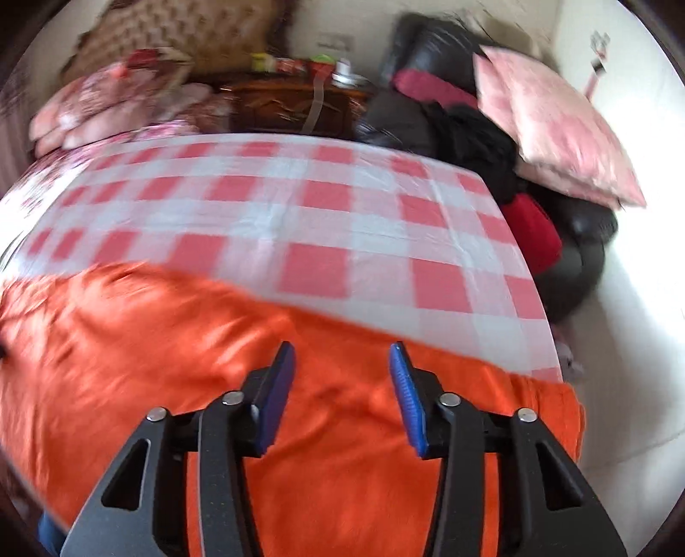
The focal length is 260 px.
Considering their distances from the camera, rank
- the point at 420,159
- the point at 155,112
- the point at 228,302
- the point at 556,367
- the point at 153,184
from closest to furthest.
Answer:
the point at 228,302
the point at 556,367
the point at 153,184
the point at 420,159
the point at 155,112

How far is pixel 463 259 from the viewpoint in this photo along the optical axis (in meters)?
0.255

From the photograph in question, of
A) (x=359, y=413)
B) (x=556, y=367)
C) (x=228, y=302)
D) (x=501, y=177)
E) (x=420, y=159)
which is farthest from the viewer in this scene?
(x=501, y=177)

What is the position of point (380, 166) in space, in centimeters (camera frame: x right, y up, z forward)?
(5.1, 16.9, 35.1)

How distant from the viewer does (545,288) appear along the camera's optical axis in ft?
2.009

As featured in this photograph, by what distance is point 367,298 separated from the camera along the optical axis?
0.209 metres

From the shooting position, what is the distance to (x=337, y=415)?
0.422ft

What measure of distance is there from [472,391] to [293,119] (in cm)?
103.8

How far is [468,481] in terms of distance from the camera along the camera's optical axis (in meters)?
0.043

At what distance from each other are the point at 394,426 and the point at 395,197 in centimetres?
25.7

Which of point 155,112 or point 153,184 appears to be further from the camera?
point 155,112

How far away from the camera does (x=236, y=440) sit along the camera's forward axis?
2.37 inches

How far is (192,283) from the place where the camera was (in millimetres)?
160

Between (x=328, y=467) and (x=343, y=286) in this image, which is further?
(x=343, y=286)

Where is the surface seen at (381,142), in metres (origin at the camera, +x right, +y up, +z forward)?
(0.080, 0.312, 0.520)

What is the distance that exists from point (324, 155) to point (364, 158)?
0.058 meters

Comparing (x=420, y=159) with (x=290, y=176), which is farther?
(x=420, y=159)

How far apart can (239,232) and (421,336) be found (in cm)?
18.7

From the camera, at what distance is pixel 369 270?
22.7 centimetres

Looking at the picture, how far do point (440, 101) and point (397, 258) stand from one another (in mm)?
750

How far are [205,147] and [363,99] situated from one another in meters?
0.716

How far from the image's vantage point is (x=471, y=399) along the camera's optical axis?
0.134 m

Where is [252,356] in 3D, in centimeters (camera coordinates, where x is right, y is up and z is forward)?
(-5.1, -4.0, 13.6)
